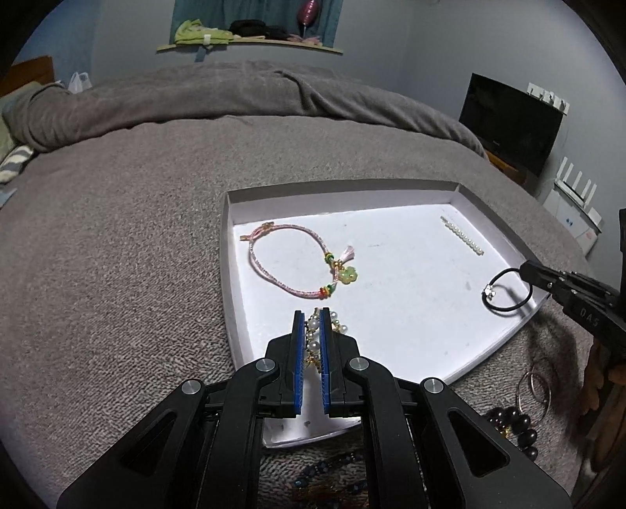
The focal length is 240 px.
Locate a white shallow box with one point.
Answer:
(231,251)

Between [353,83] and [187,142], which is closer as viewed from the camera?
[187,142]

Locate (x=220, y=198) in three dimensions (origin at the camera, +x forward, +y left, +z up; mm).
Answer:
(240, 99, 64)

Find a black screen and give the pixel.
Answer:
(512, 121)

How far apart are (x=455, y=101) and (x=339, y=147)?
1.71 m

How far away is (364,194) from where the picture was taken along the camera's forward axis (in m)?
0.24

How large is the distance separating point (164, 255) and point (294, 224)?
0.393 ft

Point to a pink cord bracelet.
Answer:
(297, 266)

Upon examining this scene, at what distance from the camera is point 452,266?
206 mm

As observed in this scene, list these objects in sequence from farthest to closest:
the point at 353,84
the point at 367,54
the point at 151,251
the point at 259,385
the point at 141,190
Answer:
the point at 367,54 > the point at 353,84 > the point at 141,190 > the point at 151,251 > the point at 259,385

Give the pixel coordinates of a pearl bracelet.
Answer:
[313,345]

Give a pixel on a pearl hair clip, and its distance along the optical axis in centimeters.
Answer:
(461, 235), 24.2 centimeters

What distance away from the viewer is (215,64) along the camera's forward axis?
2.482 ft

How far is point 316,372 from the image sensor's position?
12.6 cm

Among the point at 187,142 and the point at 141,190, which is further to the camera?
the point at 187,142

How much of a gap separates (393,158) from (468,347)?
36.3cm

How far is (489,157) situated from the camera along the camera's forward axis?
102.7 centimetres

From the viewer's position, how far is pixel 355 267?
0.627 feet

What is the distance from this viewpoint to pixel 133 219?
0.20 meters

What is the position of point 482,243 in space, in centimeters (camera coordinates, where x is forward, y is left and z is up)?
(24.0, -20.5, 1.8)

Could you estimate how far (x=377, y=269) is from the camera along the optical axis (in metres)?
0.19

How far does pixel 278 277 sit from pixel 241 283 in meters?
0.03

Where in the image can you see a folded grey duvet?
(235,94)
